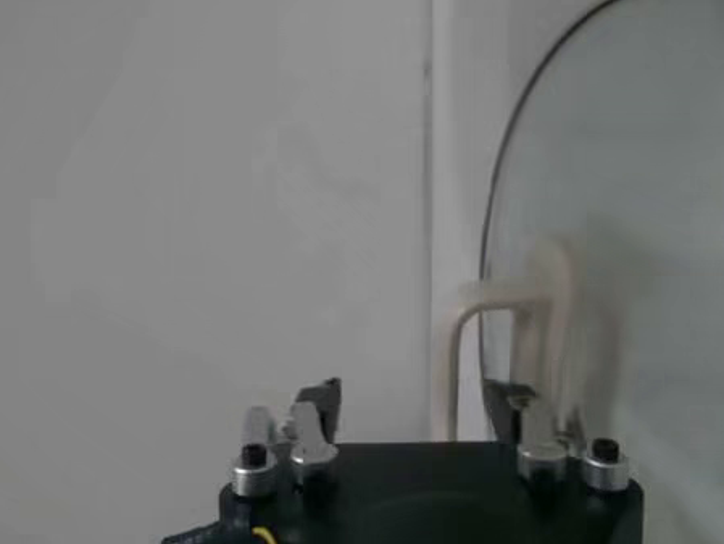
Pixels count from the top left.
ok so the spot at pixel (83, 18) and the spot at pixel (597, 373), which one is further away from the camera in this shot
the spot at pixel (83, 18)
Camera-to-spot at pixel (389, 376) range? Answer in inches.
21.6 in
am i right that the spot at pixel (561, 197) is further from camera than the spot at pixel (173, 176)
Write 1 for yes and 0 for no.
0
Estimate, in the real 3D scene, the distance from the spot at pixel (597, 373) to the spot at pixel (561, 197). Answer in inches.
3.3 in
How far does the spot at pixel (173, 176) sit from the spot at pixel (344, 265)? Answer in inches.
6.8 in
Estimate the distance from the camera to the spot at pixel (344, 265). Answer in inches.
20.3 in
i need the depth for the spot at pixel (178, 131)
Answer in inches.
18.4 in
